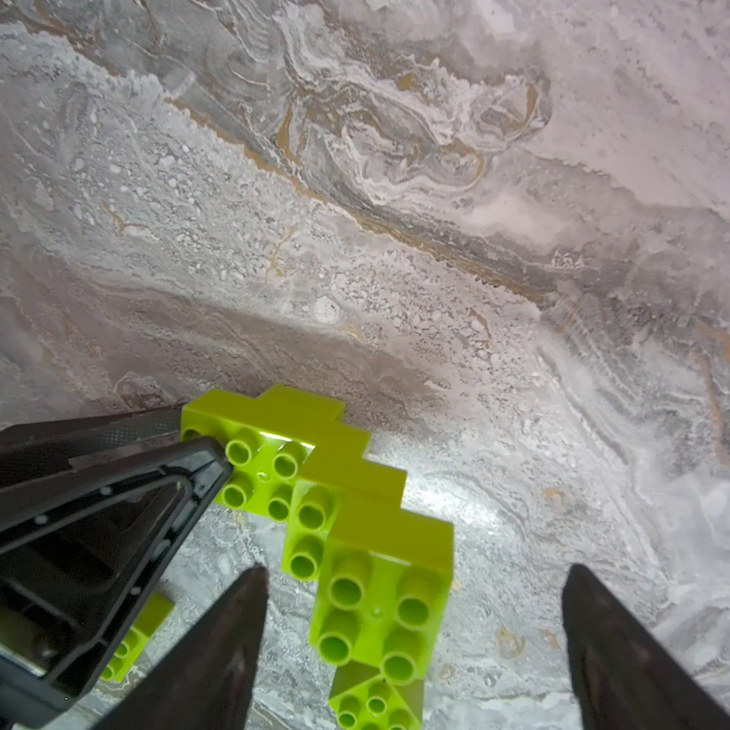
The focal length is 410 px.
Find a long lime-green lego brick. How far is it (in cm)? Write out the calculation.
Location: (369, 703)
Opposite edges: (330, 695), (423, 695)
Apparent size = 423 - 330 = 93 px
Real size ≈ 4.3 cm
Depth = focal length × real size / apparent size = 410 × 4.3 / 93 = 19.0 cm
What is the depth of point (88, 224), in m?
0.170
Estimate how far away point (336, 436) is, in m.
0.144
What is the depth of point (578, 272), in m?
0.157
